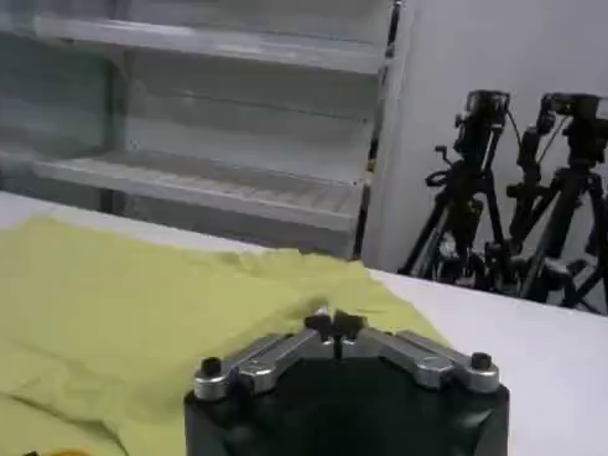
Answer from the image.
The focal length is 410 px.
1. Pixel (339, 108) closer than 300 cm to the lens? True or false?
true
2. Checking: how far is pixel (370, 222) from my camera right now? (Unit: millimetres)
Looks like 1366 mm.
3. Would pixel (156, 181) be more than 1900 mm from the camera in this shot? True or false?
false
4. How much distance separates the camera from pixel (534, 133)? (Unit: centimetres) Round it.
It's about 95 cm away.
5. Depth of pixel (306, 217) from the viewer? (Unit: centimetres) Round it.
98 cm from the camera.
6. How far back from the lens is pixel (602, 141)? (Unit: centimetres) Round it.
It's 94 cm away.
